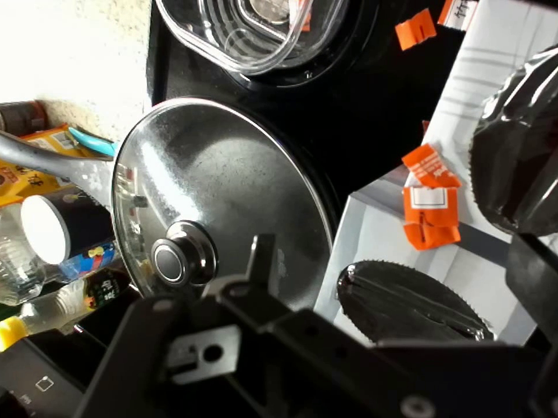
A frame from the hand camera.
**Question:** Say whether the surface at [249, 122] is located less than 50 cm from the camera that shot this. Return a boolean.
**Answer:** true

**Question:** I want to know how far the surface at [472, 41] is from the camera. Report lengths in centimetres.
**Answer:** approximately 19.3 cm

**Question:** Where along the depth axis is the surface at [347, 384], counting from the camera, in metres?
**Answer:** approximately 0.075 m

